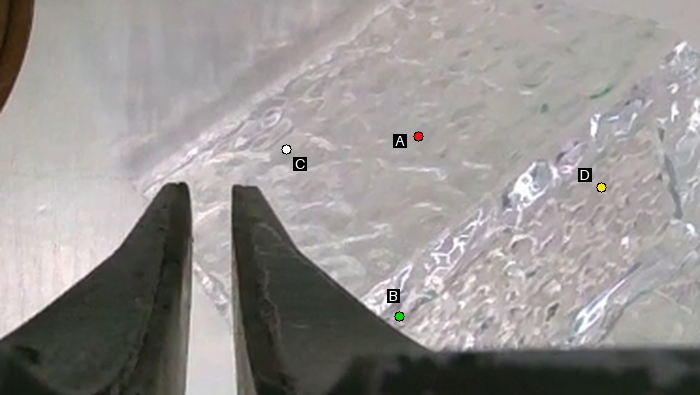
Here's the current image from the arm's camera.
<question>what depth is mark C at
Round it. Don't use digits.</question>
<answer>Nineteen centimetres.</answer>
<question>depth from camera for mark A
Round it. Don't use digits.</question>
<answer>Seventeen centimetres.</answer>
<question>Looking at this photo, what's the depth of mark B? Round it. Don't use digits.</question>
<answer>Fifteen centimetres.</answer>
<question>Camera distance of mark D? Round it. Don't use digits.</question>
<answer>Seventeen centimetres.</answer>
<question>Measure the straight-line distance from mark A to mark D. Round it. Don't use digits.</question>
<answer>Four centimetres.</answer>
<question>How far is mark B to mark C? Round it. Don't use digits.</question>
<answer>Five centimetres.</answer>
